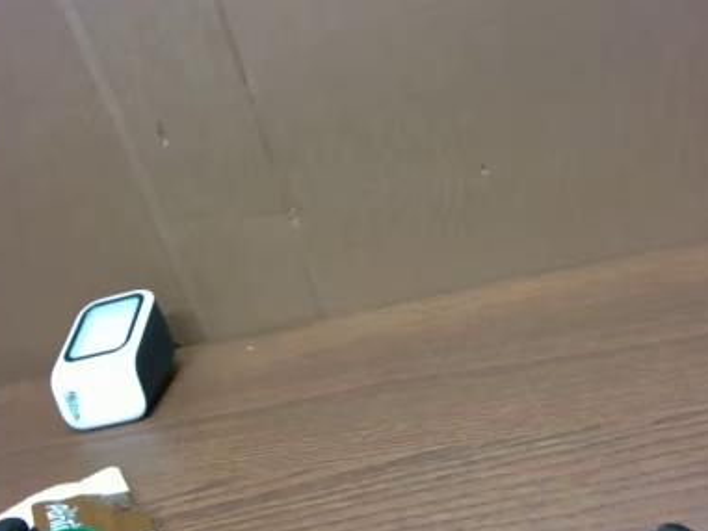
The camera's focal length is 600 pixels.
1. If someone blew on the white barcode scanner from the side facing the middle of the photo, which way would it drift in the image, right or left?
left
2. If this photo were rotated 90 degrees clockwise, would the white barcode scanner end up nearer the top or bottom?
top
